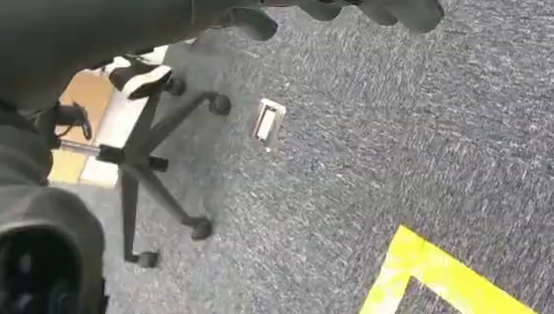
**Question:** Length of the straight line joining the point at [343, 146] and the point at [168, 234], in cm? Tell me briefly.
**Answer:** Somewhere around 71.2 centimeters.

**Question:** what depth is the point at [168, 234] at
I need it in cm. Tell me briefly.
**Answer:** Roughly 130.4 centimeters from the viewpoint.

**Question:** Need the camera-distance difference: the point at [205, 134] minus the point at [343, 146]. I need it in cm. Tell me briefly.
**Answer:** I'd say 43.9 centimeters.

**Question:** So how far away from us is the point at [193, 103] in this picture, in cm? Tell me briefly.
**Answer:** Approximately 115.7 centimeters.

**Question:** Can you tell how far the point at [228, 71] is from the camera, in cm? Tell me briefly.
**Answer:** 120.6 centimeters from the camera.

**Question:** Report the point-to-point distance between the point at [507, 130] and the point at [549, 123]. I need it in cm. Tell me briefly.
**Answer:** Roughly 5.5 centimeters.

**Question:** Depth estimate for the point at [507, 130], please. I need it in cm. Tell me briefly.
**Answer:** About 54.8 centimeters from the camera.

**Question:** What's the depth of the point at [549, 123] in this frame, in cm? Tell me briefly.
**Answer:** 50.5 centimeters or so.

